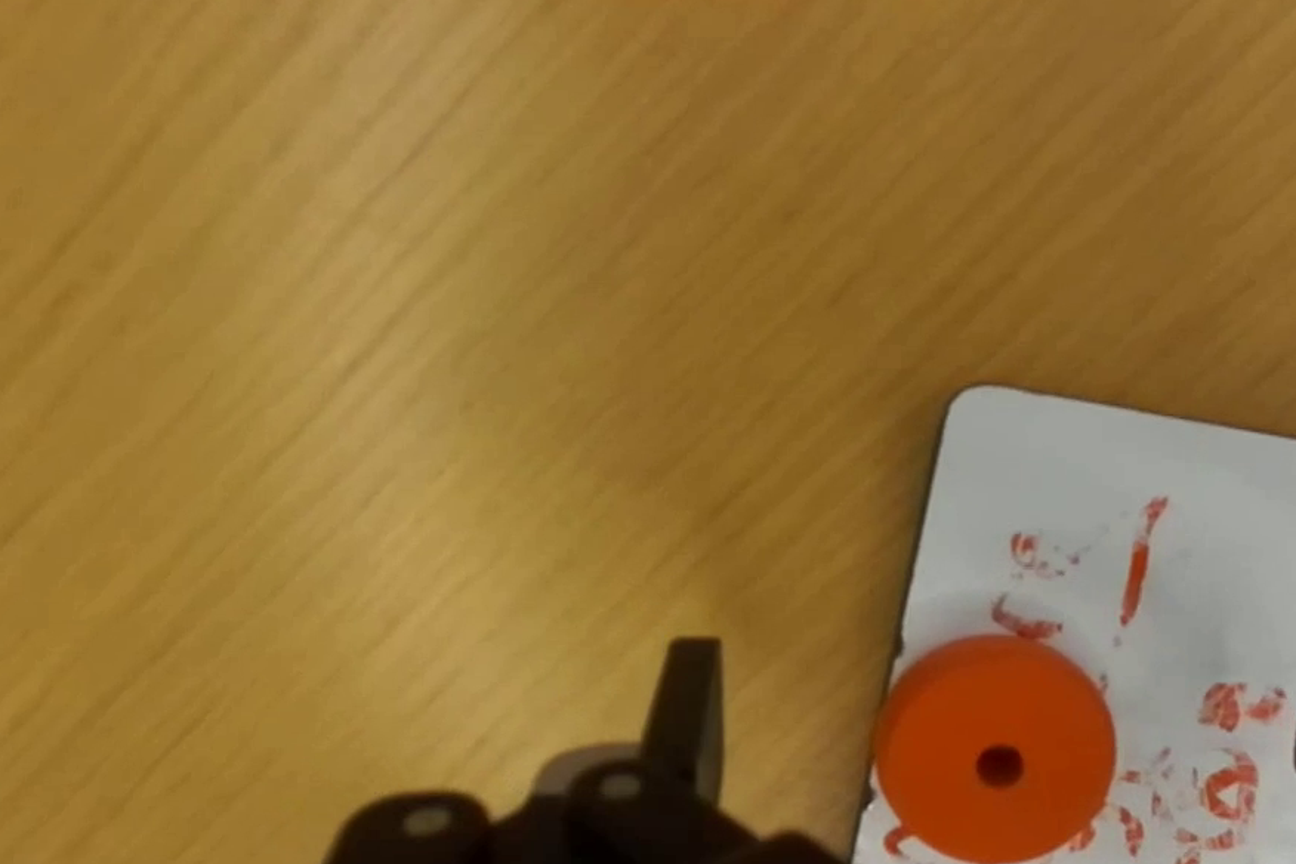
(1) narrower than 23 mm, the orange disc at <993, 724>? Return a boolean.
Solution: false
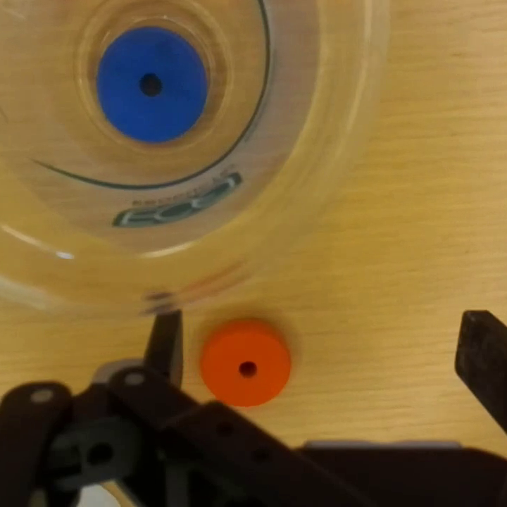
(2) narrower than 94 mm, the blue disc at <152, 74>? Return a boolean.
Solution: true
